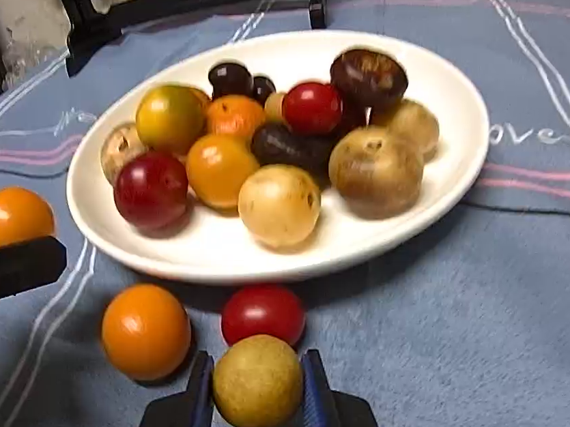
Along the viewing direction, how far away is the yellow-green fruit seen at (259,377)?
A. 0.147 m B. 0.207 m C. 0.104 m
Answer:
C
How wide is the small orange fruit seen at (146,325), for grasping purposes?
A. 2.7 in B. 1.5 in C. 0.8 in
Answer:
B
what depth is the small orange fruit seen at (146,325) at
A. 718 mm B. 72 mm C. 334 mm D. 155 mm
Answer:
D
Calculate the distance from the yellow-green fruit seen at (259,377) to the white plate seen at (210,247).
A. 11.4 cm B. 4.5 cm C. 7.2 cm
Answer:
A
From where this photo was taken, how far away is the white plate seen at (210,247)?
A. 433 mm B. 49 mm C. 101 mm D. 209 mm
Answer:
D
